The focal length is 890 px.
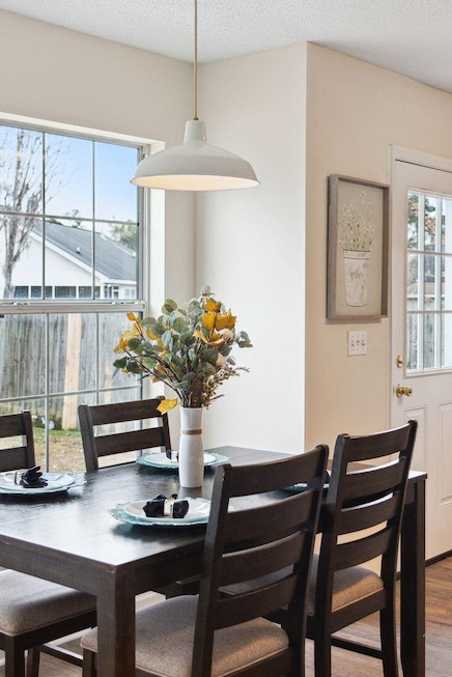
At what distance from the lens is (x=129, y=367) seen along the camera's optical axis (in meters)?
2.82

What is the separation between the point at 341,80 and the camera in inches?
163

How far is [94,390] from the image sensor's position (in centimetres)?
400

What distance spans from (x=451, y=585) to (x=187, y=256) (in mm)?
2117

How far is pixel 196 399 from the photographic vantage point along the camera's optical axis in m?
2.85

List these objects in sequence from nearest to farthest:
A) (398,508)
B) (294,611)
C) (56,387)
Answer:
(294,611) → (398,508) → (56,387)

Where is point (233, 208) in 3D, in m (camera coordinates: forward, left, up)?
(4.24, -0.04, 0.62)

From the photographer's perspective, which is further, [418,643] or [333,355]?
[333,355]

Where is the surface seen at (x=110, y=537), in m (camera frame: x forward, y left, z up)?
(2.36, 0.31, -0.52)

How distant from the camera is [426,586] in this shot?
462cm

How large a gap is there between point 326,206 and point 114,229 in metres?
0.98

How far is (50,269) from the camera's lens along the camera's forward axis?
3.82 metres

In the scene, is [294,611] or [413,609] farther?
[413,609]

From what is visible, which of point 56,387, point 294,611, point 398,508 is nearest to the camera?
point 294,611

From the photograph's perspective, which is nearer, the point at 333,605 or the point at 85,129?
the point at 333,605

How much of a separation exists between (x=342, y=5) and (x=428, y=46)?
0.72m

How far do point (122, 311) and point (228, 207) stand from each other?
712 mm

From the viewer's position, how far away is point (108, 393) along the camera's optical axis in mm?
4091

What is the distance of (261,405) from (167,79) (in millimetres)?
1624

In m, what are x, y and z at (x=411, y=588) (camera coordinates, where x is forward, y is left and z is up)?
(3.31, -0.67, -0.91)

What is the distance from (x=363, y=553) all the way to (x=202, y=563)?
0.75m

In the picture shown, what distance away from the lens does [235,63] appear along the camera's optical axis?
4210mm

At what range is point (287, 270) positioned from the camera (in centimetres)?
404
